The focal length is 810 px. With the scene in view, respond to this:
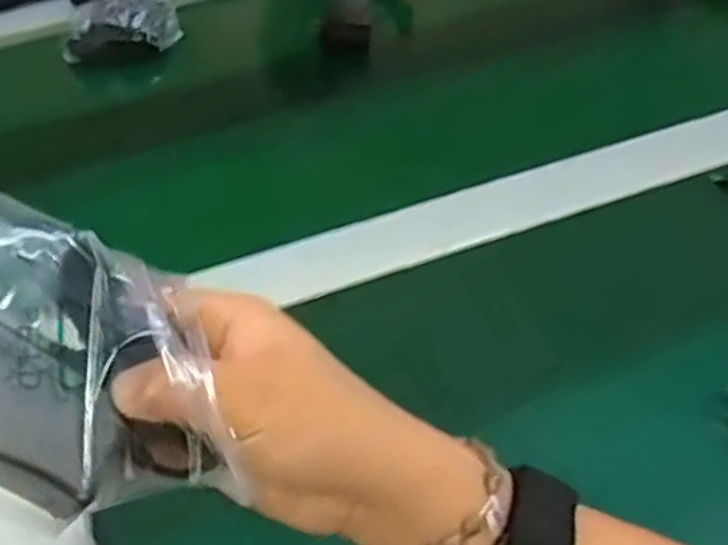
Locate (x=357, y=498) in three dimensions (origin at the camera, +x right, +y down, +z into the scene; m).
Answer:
(-0.004, 0.076, 0.285)

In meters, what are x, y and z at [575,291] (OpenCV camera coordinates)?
(0.146, 0.011, 0.616)

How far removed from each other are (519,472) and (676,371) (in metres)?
0.32

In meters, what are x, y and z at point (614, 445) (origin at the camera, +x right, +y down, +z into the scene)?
(0.178, 0.125, 0.648)

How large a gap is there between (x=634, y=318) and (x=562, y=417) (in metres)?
0.10

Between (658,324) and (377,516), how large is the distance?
13.95 inches

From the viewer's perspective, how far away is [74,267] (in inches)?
10.16

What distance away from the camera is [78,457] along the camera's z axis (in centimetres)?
24.6

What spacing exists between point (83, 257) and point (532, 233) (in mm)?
419

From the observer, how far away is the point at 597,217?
592 millimetres

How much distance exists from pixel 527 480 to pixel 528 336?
352mm

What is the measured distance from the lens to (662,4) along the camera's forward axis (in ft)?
3.71

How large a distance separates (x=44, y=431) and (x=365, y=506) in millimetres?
111

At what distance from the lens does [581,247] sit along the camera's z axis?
1.982 feet

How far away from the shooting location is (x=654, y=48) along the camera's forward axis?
46.41 inches

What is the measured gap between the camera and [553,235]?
0.61m

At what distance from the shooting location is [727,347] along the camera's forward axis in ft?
1.85

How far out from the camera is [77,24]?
0.74 meters
